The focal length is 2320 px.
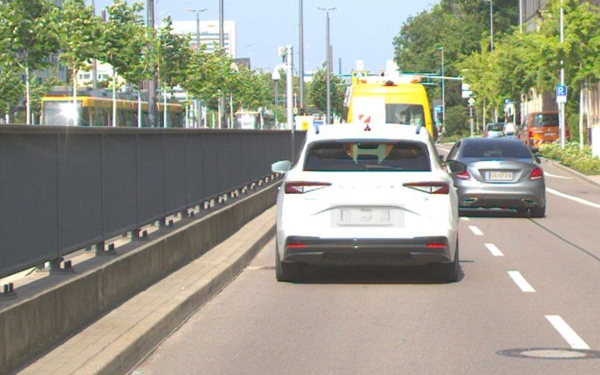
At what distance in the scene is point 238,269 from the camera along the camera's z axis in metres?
22.1

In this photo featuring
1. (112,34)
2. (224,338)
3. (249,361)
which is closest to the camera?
(249,361)

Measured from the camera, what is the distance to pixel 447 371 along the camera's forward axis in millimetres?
14292

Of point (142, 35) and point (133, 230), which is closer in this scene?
point (133, 230)

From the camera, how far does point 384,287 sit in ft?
71.5

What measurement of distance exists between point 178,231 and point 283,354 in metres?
6.15

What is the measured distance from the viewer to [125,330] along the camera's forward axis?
606 inches

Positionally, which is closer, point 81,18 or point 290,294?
point 290,294

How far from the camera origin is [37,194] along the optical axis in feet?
47.2

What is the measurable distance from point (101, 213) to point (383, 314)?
8.76 feet

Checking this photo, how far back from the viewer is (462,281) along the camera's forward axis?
2272cm

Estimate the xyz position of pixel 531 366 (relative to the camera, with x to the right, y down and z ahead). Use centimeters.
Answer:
(146, 113, 1468)

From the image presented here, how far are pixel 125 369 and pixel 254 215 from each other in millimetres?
18062

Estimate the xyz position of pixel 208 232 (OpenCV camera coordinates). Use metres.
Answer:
(-0.94, 0.46, 24.00)

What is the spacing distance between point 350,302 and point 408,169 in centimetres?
236

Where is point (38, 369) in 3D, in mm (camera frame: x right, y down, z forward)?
(-1442, 1001, 12923)

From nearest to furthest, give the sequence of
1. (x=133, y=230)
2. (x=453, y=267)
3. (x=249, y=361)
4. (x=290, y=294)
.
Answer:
(x=249, y=361), (x=133, y=230), (x=290, y=294), (x=453, y=267)

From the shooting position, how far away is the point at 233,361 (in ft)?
48.7

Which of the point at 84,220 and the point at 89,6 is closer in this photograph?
the point at 84,220

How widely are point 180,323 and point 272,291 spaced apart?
170 inches

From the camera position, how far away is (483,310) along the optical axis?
19.1 m

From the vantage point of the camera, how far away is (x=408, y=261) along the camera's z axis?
73.2ft

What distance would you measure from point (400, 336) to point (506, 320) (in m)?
1.59
